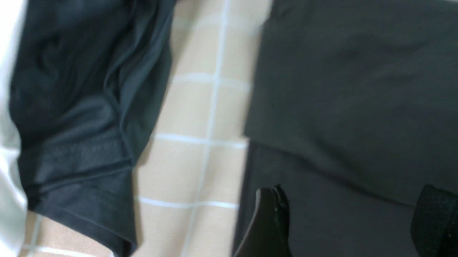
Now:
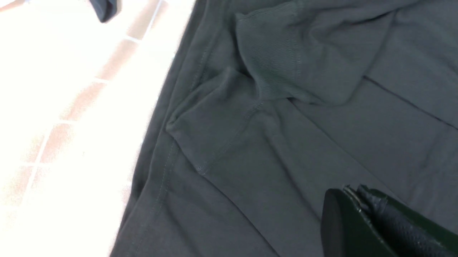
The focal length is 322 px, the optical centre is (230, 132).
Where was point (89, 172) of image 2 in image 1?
out of view
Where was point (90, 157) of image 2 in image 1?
out of view
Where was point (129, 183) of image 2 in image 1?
out of view
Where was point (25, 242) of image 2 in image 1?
out of view
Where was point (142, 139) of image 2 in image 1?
out of view
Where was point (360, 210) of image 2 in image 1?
on the gripper
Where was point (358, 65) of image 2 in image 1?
out of view
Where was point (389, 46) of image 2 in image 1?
out of view
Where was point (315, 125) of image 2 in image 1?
out of view
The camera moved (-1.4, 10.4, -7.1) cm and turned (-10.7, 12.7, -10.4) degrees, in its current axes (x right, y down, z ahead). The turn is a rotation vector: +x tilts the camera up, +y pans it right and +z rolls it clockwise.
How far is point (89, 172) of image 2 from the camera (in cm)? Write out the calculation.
Same point in image 1: out of view, so can't triangulate
Depth ≈ 27.5 cm
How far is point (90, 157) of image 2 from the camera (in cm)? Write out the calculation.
Same point in image 1: out of view, so can't triangulate
Depth ≈ 27.2 cm
